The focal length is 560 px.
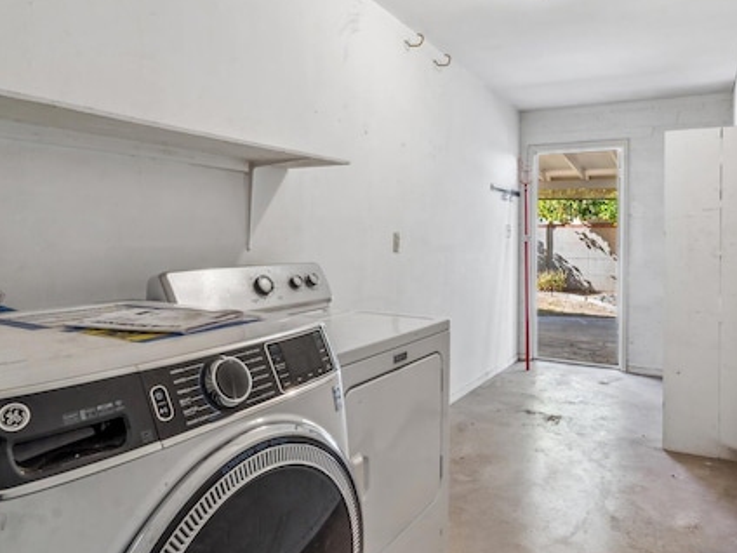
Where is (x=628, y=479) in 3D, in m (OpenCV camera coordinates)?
(1.27, 0.99, 2.71)

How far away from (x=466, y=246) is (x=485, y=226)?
0.44 m

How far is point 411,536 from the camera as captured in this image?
1.73 meters

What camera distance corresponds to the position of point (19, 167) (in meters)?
1.50

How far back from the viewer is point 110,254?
1.72 m

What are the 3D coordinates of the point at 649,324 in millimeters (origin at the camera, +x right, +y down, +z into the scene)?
(2445, 414, 4737)

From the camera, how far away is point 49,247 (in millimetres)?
1574

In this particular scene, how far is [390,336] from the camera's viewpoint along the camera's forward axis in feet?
5.17

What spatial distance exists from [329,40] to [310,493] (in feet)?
7.03

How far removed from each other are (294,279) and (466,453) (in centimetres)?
156

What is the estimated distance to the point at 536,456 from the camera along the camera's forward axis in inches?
118

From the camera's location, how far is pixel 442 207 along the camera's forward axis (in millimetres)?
3713

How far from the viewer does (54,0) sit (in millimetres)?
1534

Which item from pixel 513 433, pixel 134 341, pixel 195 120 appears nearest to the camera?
pixel 134 341

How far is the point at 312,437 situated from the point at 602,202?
8725 millimetres

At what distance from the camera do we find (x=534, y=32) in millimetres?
3253

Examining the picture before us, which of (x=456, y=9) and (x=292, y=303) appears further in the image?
(x=456, y=9)

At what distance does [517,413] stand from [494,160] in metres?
2.09

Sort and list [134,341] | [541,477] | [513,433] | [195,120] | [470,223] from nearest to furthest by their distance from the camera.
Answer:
[134,341]
[195,120]
[541,477]
[513,433]
[470,223]

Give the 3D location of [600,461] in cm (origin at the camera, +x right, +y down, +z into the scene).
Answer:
(122, 97, 291)

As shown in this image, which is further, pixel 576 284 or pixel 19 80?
pixel 576 284

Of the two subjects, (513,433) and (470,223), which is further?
(470,223)

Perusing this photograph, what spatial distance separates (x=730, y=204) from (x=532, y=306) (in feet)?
8.01
